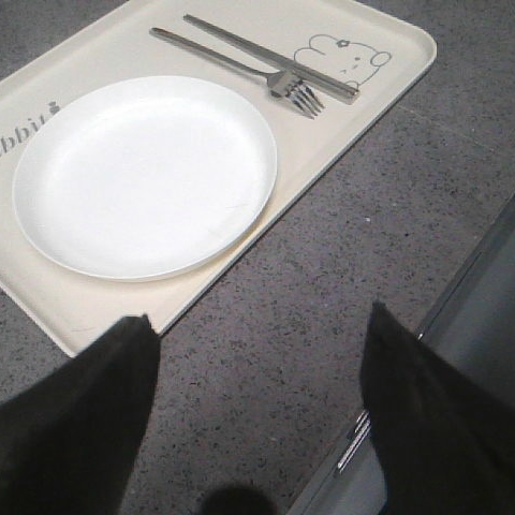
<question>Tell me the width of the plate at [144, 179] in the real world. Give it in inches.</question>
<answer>7.2</answer>
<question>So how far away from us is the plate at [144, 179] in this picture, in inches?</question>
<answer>15.1</answer>
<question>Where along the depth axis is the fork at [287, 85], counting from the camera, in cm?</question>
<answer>42.4</answer>
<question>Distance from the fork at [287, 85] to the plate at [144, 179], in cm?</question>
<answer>13.9</answer>
